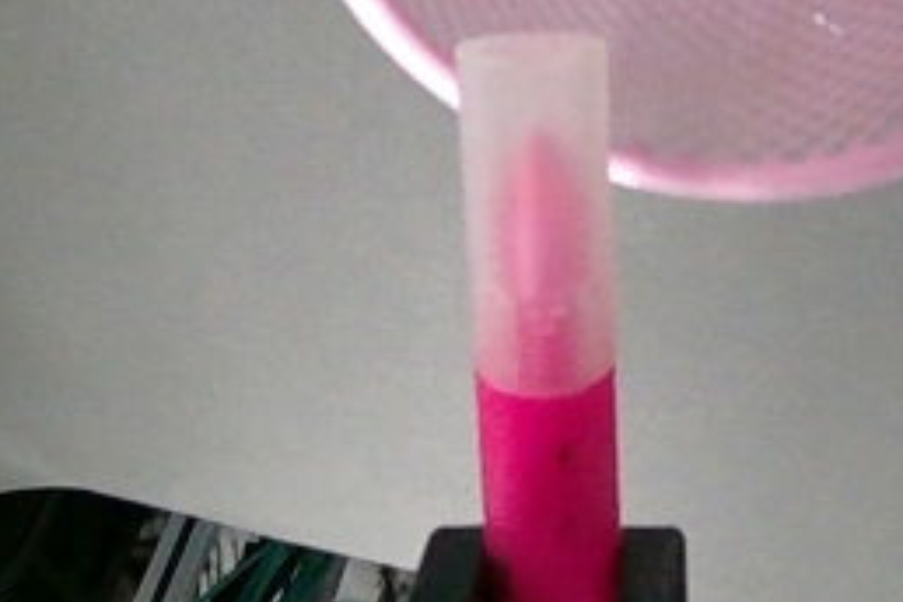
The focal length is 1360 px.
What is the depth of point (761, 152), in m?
0.180
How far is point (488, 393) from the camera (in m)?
0.145
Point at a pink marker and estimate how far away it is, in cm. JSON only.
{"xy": [537, 92], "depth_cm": 13.3}
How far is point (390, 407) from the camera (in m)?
0.494
